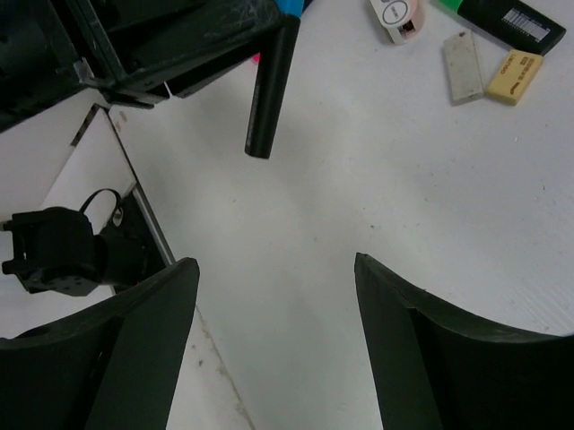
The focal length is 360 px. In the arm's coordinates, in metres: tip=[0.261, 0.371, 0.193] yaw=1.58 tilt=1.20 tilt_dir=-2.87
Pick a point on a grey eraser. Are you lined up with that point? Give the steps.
Grey eraser: at (461, 57)
Spot straight below the gripper: (398, 283)
Error right in the image ≈ 0.071 m
Error up in the image ≈ 0.165 m
Image right, in the arm's axes = (cos(yaw), sin(yaw)) = (cos(1.58), sin(1.58)) = (-0.009, 1.000)
Image up, in the arm's axes = (-sin(yaw), cos(yaw)) = (-1.000, -0.009)
Move = error right * image right + error up * image up = 0.071 * (-0.009, 1.000) + 0.165 * (-1.000, -0.009) = (-0.166, 0.070) m
New position = tip + move = (0.261, 0.371) + (-0.166, 0.070) = (0.095, 0.441) m
Length of the move = sqrt((-0.166)^2 + 0.070^2) = 0.180 m
Lined up (within 0.02 m)? 0.180 >= 0.02, so no
